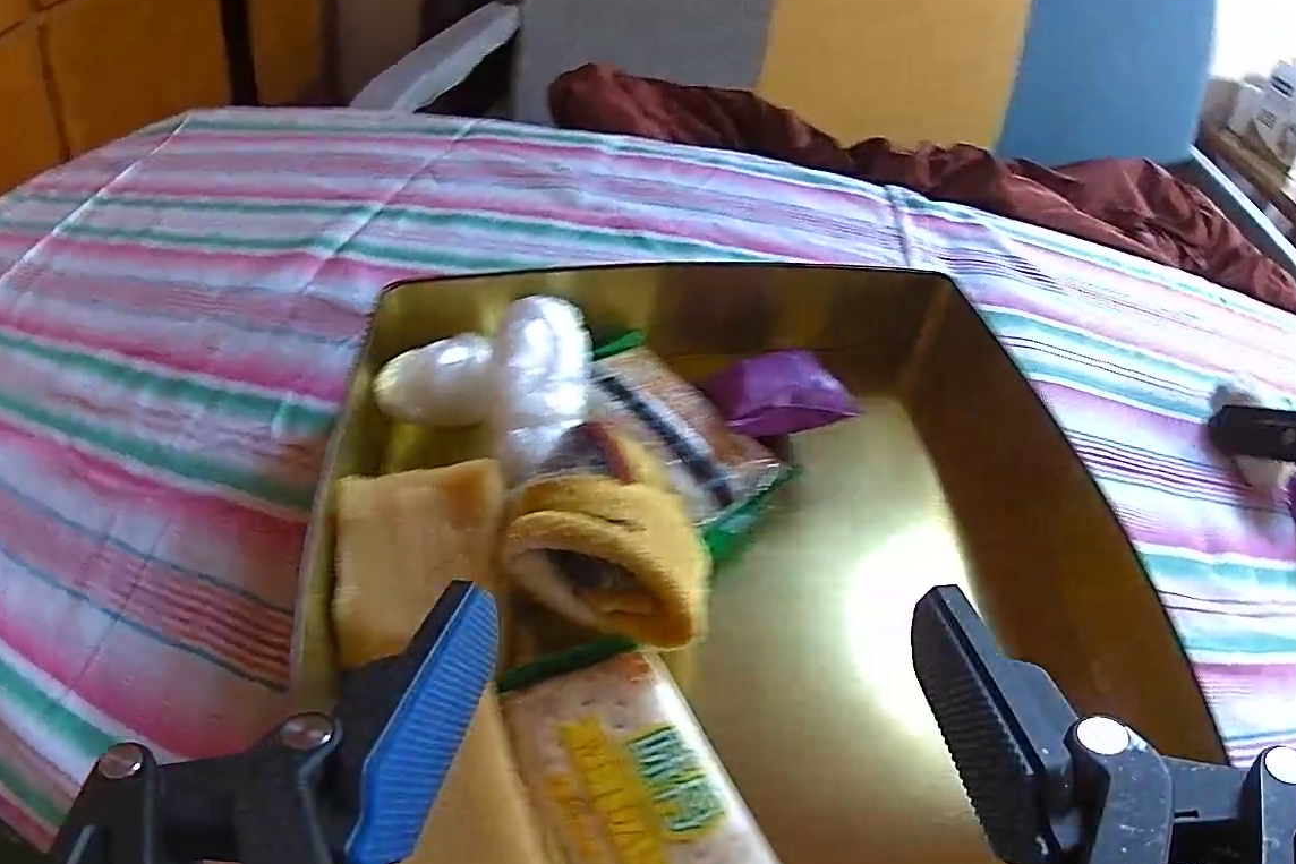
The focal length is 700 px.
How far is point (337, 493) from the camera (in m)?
0.208
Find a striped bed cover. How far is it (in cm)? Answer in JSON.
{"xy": [141, 292], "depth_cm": 33.9}
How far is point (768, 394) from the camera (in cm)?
27.8
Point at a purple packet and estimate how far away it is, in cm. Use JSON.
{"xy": [786, 394], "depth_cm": 28.0}
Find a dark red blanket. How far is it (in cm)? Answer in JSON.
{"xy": [934, 156], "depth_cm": 54.3}
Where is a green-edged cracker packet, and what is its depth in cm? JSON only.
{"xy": [662, 802], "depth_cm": 16.7}
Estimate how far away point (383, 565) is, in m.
0.200
